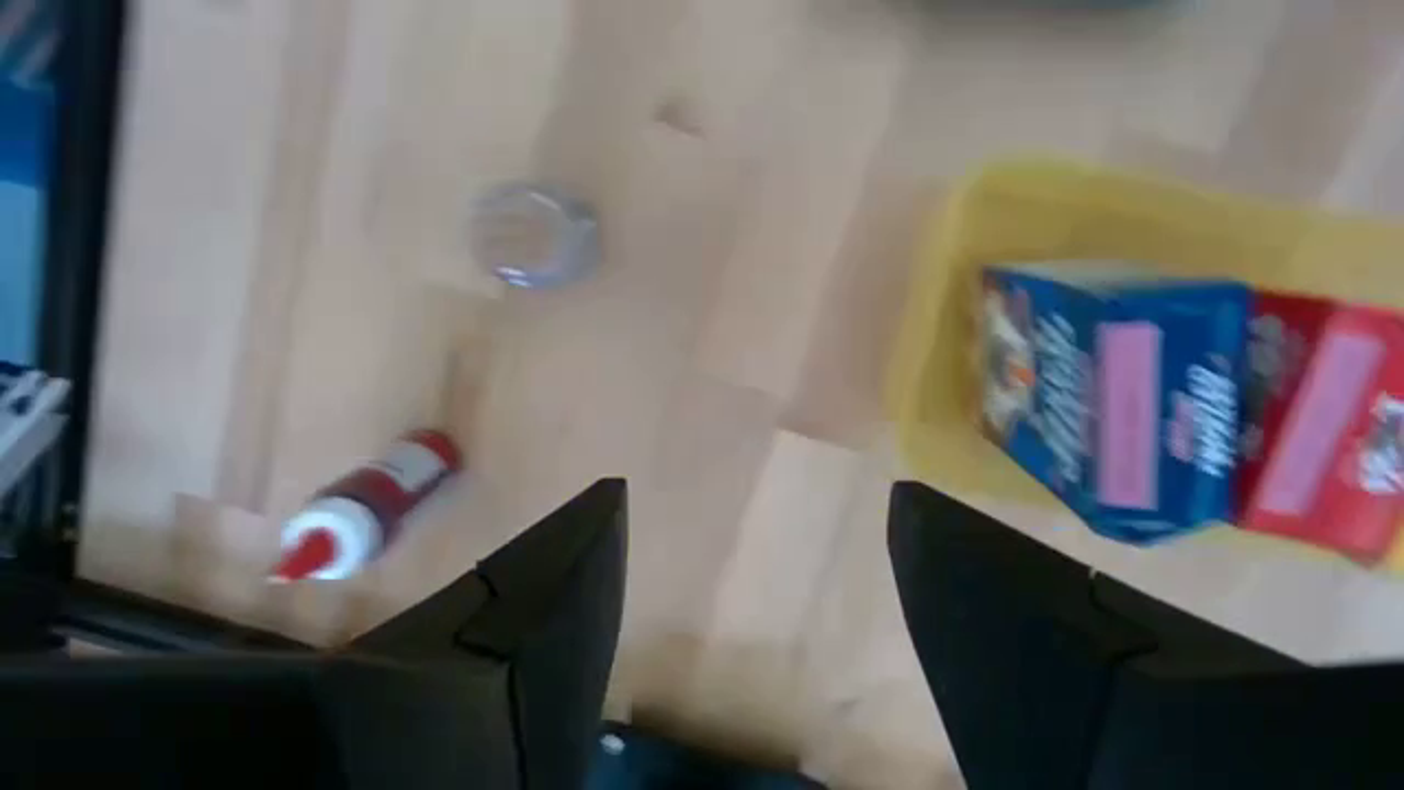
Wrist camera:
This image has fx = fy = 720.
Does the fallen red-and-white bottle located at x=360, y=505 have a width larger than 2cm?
yes
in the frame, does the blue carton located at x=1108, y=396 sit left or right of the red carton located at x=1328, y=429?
left
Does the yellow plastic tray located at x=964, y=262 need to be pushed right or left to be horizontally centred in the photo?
left
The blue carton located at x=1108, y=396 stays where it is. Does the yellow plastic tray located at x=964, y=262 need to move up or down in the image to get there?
down
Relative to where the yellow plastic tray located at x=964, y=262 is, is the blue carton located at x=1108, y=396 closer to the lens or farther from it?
closer
